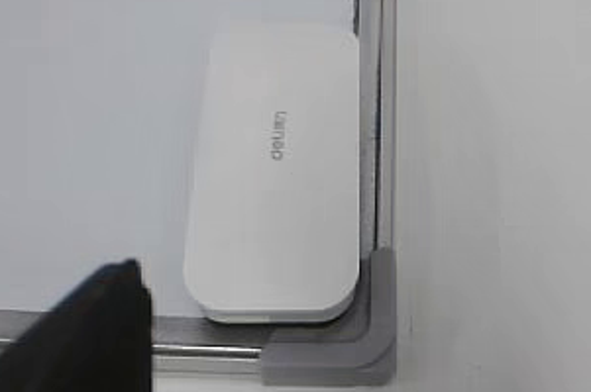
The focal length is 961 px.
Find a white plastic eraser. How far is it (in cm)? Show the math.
Pixel: (273, 175)
Opposite edges: (193, 173), (357, 173)
Span in the image = 357 - 193 = 164 px
Actual span ~ 6.2 cm
Distance = focal length * actual span / span in the image = 961 * 6.2 / 164 = 36.3 cm
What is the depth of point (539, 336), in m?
0.36
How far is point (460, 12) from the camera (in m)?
0.45
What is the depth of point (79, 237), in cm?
36.3
